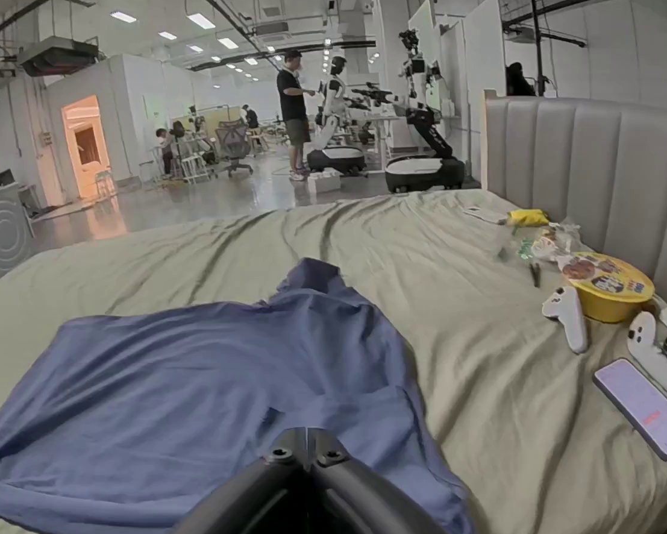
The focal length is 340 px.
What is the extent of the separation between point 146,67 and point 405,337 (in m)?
8.297

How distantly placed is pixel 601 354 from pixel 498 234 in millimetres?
459

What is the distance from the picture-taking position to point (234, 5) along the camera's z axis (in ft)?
20.148

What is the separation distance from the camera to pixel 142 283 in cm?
72.2

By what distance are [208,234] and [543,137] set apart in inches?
40.34

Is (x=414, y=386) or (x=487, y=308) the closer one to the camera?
(x=414, y=386)

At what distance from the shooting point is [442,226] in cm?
87.8

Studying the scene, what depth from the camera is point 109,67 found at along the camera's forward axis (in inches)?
210.75

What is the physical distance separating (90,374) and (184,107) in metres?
7.679

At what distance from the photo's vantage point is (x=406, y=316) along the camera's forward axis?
1.746 ft

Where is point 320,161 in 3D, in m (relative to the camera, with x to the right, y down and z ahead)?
(-0.142, -1.275, 4.024)

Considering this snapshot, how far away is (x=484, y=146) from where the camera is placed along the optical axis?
114.8 cm

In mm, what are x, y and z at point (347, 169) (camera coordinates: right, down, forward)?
(183, -1177, 4038)

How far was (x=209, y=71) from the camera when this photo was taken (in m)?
6.401

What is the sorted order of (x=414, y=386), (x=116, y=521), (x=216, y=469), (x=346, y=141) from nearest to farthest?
1. (x=116, y=521)
2. (x=216, y=469)
3. (x=414, y=386)
4. (x=346, y=141)

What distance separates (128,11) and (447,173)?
7.632 metres

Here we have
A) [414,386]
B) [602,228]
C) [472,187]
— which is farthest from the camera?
[472,187]

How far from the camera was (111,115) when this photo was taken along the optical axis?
5788 mm

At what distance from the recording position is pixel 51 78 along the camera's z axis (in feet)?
17.010

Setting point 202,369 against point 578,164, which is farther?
point 578,164

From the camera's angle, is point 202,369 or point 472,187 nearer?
point 202,369

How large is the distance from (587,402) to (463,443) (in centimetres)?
18.1

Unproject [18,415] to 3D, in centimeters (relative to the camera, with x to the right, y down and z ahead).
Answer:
(-46.2, 21.4, 32.3)
